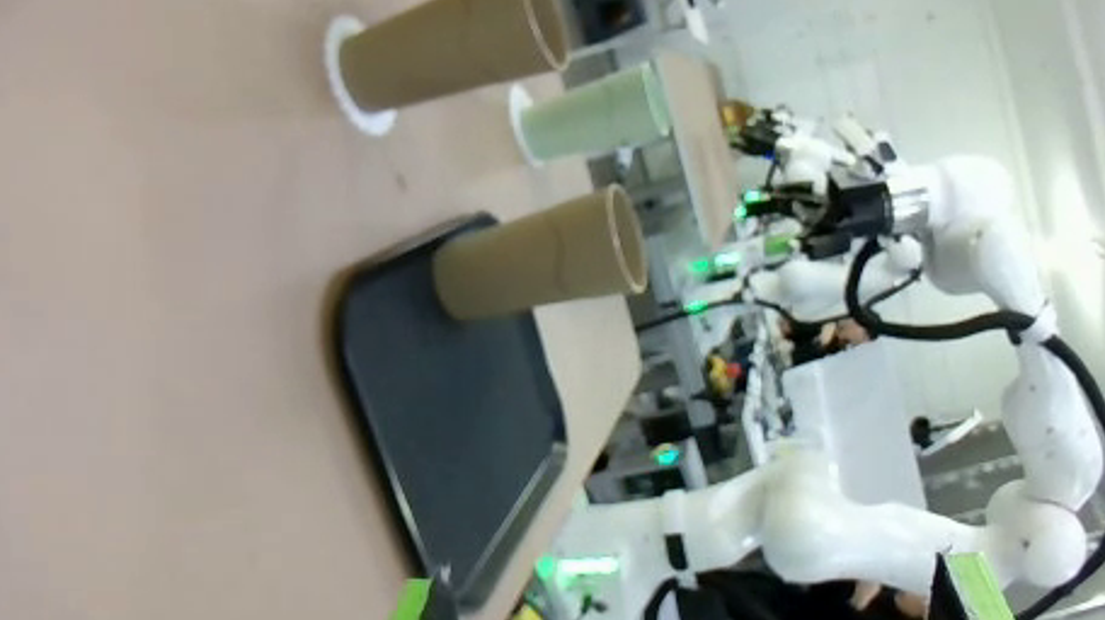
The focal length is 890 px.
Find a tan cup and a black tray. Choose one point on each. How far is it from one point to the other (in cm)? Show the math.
Tan cup: pixel (577, 248), depth ≈ 66.2 cm
Black tray: pixel (454, 405), depth ≈ 68.7 cm
Difference across the image ≈ 15.9 cm
Depth difference = 68.7 - 66.2 = 2.5 cm
Total distance = sqrt(difference across the image^2 + depth difference^2) = sqrt(15.9^2 + 2.5^2) = 16.1 cm
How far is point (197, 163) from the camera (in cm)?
45.4
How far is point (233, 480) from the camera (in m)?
0.426
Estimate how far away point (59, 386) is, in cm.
32.7
